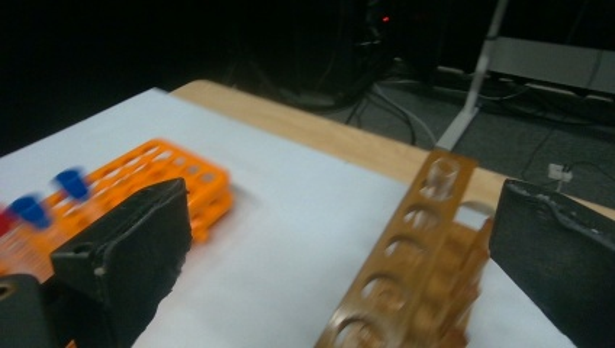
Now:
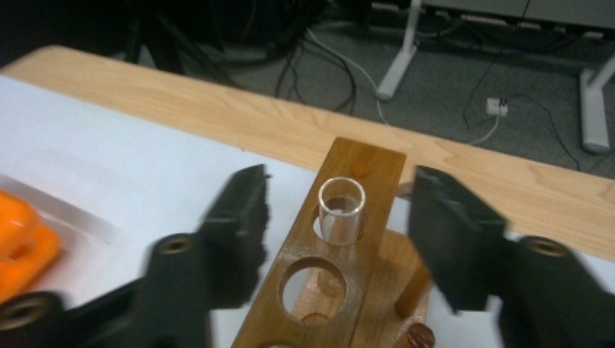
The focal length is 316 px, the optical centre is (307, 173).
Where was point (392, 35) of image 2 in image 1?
[455, 95]
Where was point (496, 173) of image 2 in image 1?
hidden
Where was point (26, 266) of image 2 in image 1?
[217, 209]
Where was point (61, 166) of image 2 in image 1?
[221, 157]
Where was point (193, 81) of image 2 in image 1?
[303, 113]
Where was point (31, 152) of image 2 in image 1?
[200, 147]
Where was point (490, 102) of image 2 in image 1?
[553, 167]
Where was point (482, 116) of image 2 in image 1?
[543, 180]
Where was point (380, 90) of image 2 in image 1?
[439, 144]
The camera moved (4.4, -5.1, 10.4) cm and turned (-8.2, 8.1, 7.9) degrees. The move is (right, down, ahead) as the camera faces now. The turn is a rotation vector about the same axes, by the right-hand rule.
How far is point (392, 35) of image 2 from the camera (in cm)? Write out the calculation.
Match in image 1: (455, 95)
Lens distortion: small
With the camera's turn undone = (455, 95) rotated by (8.2, -8.1, -7.9) degrees = (395, 34)
Disparity in x = 395 - 392 = 3 px, too small to triangulate
Depth by eye ≈ 168.2 cm
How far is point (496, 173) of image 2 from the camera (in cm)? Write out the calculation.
Match in image 1: hidden, so can't triangulate
Depth by eye ≈ 27.2 cm
